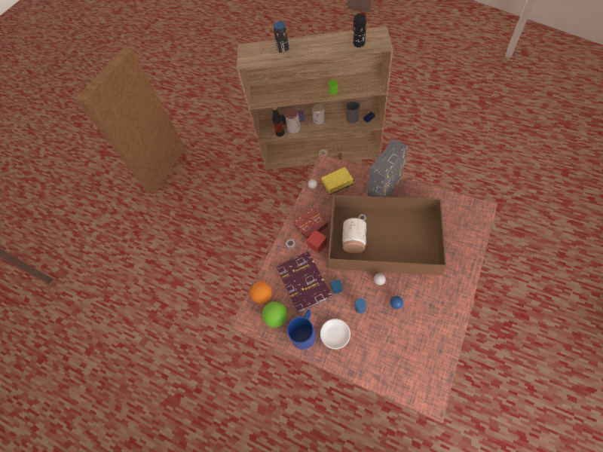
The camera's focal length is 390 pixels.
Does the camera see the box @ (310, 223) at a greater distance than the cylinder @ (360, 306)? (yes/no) yes
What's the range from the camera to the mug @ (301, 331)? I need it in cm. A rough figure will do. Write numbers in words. one hundred twenty-six centimetres
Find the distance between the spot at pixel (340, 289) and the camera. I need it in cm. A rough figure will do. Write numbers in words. one hundred twenty-nine centimetres
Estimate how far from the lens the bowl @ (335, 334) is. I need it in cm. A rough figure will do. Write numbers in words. one hundred twenty-four centimetres
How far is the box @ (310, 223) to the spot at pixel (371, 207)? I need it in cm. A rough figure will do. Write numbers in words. twenty-four centimetres
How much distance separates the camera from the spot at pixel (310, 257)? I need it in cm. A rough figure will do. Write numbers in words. one hundred thirty-seven centimetres
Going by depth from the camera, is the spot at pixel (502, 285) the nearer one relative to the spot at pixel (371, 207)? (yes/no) no
